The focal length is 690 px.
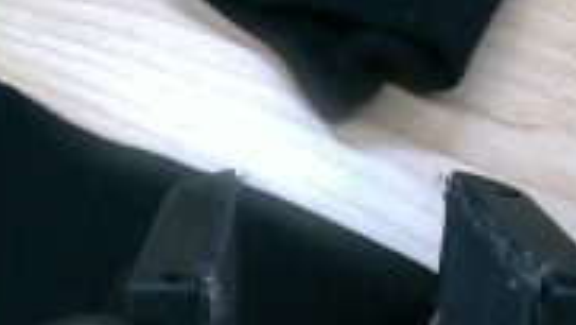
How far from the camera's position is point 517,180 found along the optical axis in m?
0.177

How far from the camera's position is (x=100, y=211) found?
0.599ft

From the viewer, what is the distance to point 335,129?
189 millimetres

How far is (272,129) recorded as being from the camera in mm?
191

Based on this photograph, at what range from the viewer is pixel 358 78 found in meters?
0.187

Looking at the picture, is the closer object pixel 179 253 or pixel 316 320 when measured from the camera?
pixel 179 253

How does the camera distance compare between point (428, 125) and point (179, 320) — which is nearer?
point (179, 320)

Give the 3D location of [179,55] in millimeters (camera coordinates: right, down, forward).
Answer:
(-32, -31, 207)

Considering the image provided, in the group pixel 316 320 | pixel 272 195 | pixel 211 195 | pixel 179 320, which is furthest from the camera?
pixel 272 195

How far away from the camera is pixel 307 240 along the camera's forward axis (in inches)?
6.73

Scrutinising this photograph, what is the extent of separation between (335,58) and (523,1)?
6.2cm

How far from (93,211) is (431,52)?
0.315 feet

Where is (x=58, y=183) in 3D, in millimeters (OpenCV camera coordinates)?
(-63, 6, 188)

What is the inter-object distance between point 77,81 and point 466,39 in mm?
111

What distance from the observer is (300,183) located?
0.597 ft

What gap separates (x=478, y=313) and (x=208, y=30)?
14.3 centimetres

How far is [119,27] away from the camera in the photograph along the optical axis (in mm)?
215

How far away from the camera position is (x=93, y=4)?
0.722 feet

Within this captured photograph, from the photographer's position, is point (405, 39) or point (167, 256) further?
point (405, 39)

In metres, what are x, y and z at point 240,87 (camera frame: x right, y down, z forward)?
(-0.014, -0.021, 0.199)

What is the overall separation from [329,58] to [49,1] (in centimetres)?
9.8

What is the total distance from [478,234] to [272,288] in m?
0.083

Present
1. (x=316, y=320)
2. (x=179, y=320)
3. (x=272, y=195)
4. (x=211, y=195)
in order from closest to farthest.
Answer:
(x=179, y=320), (x=211, y=195), (x=316, y=320), (x=272, y=195)
